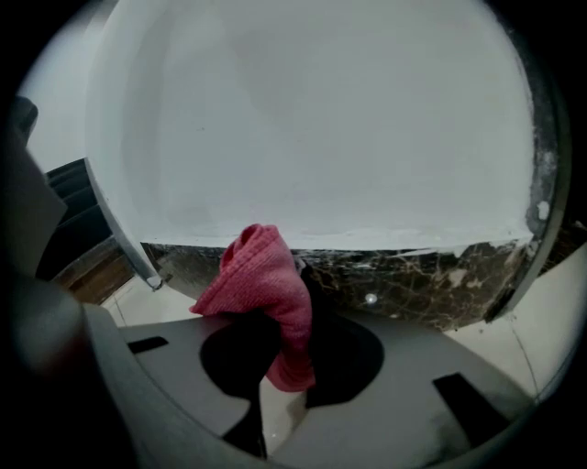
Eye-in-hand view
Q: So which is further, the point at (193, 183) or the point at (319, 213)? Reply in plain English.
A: The point at (193, 183) is more distant.
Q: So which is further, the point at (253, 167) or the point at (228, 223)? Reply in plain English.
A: The point at (228, 223) is more distant.
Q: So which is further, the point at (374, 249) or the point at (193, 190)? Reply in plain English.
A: The point at (193, 190) is more distant.
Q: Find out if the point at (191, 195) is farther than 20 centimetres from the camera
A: No
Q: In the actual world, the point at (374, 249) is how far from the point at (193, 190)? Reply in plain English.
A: Looks like 16.0 centimetres.
